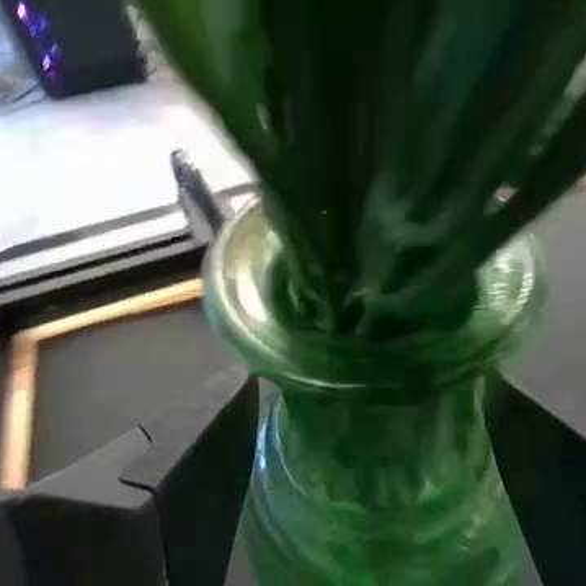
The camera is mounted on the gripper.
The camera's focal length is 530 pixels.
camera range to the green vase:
8.1 cm
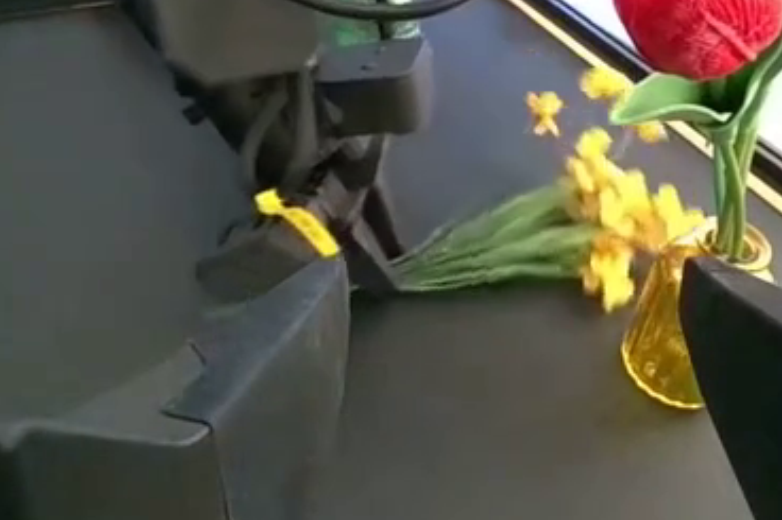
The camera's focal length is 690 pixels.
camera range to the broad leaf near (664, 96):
19.1 cm
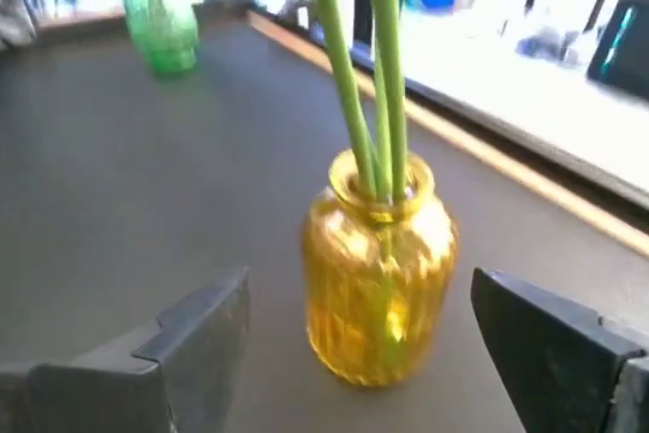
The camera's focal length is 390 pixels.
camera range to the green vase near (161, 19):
40.5 cm
